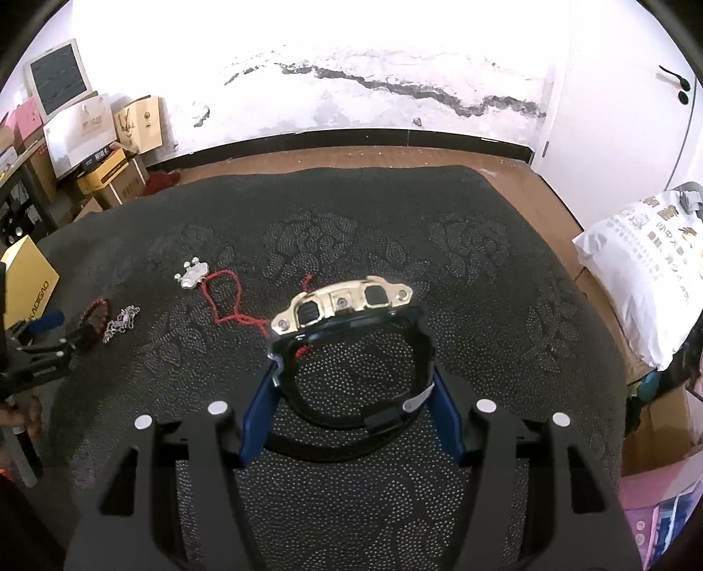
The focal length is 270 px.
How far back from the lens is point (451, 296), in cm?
Somewhere near 21.2 cm.

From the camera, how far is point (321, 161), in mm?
I'd estimate 1284 mm.

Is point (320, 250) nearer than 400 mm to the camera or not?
Yes.

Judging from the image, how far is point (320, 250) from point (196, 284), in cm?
Roughly 12.5 cm in a straight line.

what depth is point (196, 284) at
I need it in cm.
22.5 cm, roughly.

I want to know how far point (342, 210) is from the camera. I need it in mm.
284 mm, roughly.

